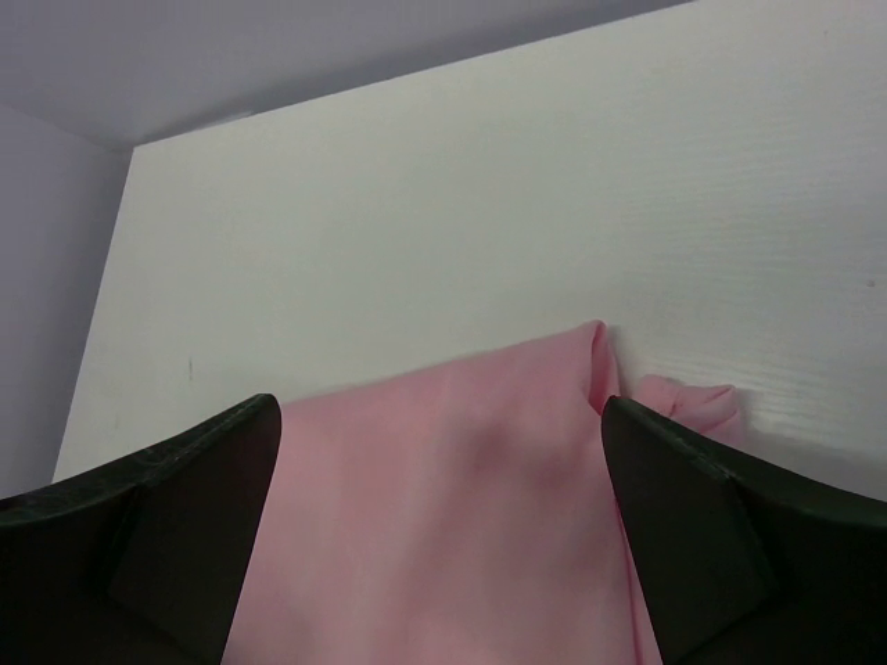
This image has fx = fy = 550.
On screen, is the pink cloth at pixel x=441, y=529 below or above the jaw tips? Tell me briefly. The pink cloth at pixel x=441, y=529 appears below the jaw tips in the image.
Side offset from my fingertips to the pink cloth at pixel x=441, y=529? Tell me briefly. 0.3 centimeters right, more or less.
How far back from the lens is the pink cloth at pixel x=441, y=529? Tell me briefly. 23.0 centimeters.
